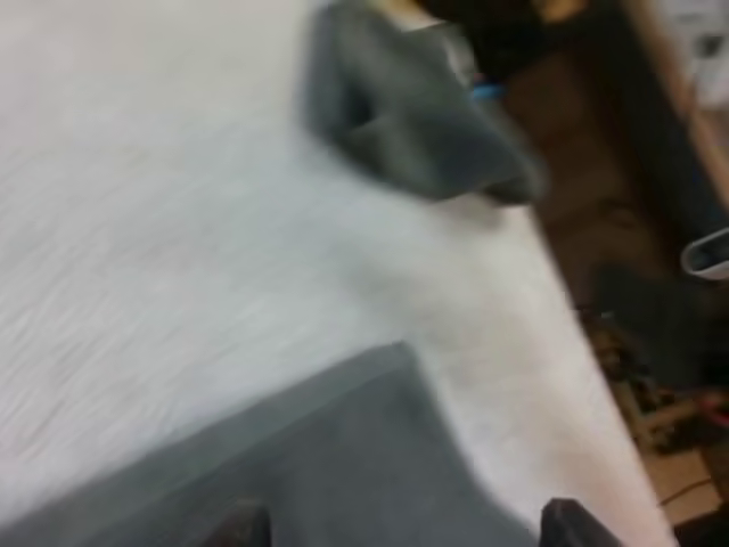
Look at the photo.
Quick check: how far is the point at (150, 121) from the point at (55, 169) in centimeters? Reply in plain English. Between the point at (150, 121) and the point at (55, 169), the distance is 4.5 cm.
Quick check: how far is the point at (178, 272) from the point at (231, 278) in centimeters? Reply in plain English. Between the point at (178, 272) and the point at (231, 278), the distance is 2.1 cm.
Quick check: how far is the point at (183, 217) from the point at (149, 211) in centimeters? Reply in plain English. Between the point at (183, 217) and the point at (149, 211), the distance is 1.3 cm.
